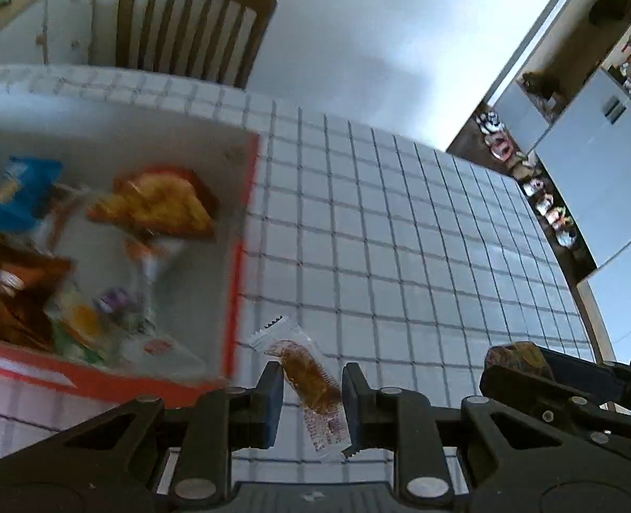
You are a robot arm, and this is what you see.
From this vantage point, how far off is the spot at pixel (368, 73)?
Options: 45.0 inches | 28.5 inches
45.0 inches

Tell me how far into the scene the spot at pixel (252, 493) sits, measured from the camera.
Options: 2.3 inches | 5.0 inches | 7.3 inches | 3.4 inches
2.3 inches

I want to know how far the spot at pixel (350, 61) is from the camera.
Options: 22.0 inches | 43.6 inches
43.6 inches

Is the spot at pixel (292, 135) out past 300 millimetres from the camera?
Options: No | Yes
Yes

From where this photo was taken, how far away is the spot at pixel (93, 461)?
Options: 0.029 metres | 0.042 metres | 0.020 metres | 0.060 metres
0.060 metres

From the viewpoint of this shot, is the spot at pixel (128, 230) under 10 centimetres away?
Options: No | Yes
No

